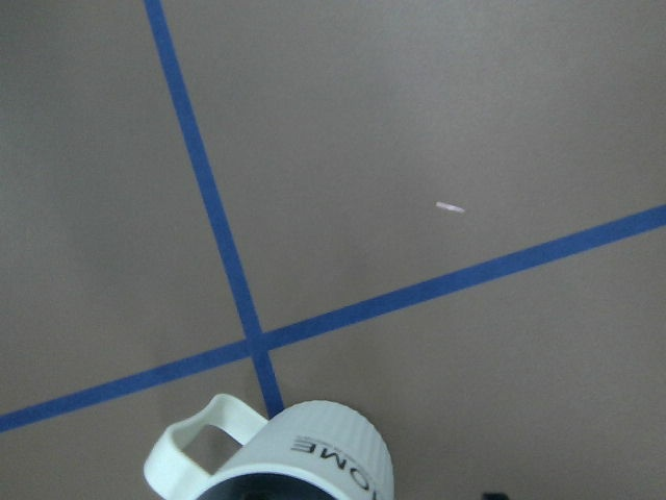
Identify whichever of the spot at column 87, row 104 and the spot at column 577, row 183 lies farther from the camera. -> Farther: the spot at column 87, row 104
